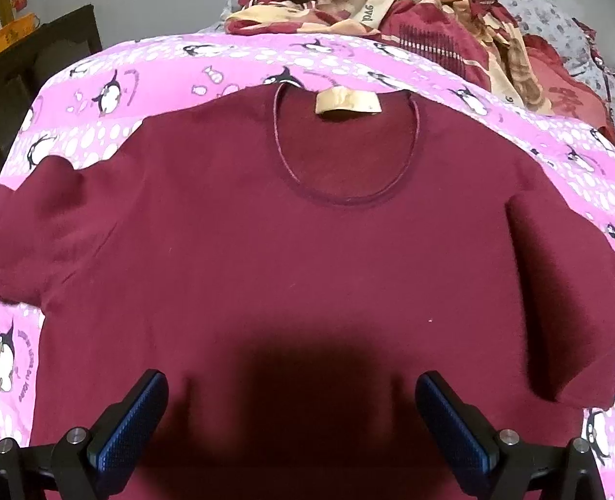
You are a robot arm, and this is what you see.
Need depth of point 89,265 from the camera. Measure in inches. Roughly is fine. Write numbers in words. Six inches
Need depth of point 340,302 from the camera. Measure in inches. Roughly is fine. Write numbers in words. Six inches
Need depth of point 457,313 from the camera. Measure in inches. Roughly is fine. Write numbers in words. Six inches
Need depth of point 251,426 from the camera. Measure in inches. Roughly is fine. Write numbers in words. Five inches
Need depth of point 367,336 from the camera. Measure in inches. Roughly is fine. Write numbers in words. Six inches
Need depth of point 494,190 from the camera. Measure in inches. Roughly is fine. Write numbers in words. Seven inches
Please tell me the depth of point 180,319 as seen from the camera. Measure in inches. Roughly is fine. Write numbers in words. Six inches
Any idea how far point 367,336 is from point 340,302? Measure in inches. Roughly is fine. Write numbers in words. One inch
